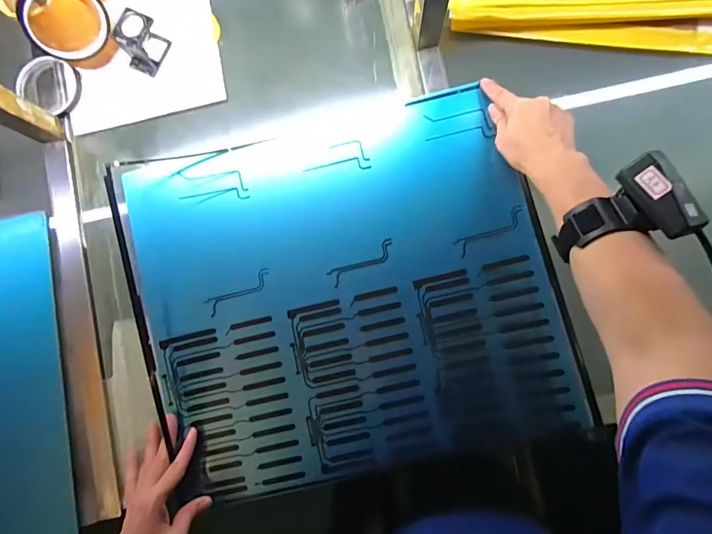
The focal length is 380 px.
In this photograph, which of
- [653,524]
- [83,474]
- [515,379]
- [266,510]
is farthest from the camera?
[266,510]

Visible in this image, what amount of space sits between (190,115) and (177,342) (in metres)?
0.30

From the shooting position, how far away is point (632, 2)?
480 millimetres

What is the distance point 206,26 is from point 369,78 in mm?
234

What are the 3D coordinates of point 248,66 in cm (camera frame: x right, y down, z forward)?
(-14.6, -27.2, 52.2)

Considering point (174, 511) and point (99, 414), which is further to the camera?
point (99, 414)

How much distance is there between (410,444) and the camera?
46.1 cm

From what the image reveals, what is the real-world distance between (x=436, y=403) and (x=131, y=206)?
45.0cm

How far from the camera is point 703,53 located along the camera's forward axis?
19.26 inches

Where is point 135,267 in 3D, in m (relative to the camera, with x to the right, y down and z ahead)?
(-0.274, 0.001, 0.477)

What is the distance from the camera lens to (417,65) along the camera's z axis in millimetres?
503

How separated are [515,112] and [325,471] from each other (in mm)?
476

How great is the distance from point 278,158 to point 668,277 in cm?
42.3

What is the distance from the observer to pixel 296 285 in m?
0.48

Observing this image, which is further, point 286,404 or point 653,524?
point 286,404

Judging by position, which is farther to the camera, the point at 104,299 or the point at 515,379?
the point at 104,299

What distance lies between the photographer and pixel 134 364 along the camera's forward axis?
0.51 m

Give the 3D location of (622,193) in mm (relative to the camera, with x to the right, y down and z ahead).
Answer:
(232, -64, 335)

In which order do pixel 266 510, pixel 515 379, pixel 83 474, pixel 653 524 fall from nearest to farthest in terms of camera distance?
pixel 653 524, pixel 515 379, pixel 83 474, pixel 266 510

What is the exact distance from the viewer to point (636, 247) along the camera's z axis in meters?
0.31

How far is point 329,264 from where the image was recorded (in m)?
0.48

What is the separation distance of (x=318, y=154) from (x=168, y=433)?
15.57 inches

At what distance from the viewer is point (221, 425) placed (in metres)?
0.48
